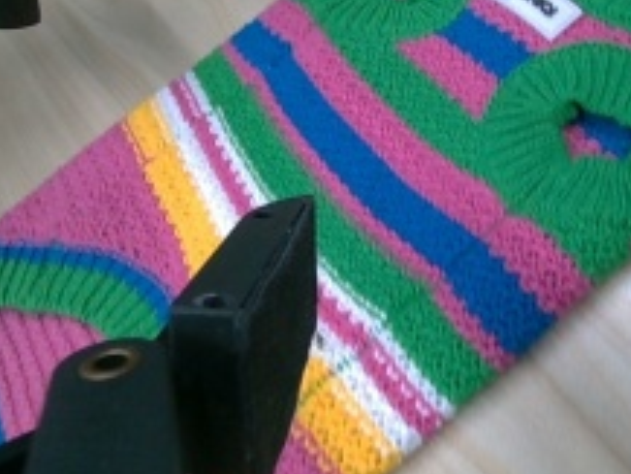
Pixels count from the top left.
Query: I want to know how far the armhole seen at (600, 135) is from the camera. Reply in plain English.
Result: Seen from the camera, the armhole seen at (600, 135) lies at a depth of 6.7 in.
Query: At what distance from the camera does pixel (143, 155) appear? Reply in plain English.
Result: Pixel (143, 155) has a depth from the camera of 9.3 in.
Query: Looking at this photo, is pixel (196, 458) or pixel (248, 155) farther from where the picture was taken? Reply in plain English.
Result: Looking at pixel (196, 458) and pixel (248, 155), the one further back is pixel (248, 155).
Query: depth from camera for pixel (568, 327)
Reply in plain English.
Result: Along the camera's viewing axis, pixel (568, 327) is 6.1 in out.
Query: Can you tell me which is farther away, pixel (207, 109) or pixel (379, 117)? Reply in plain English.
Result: Of the pair pixel (207, 109) and pixel (379, 117), the one farther out is pixel (207, 109).
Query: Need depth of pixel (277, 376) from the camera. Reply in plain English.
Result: The distance between the lens and pixel (277, 376) is 3.3 in.
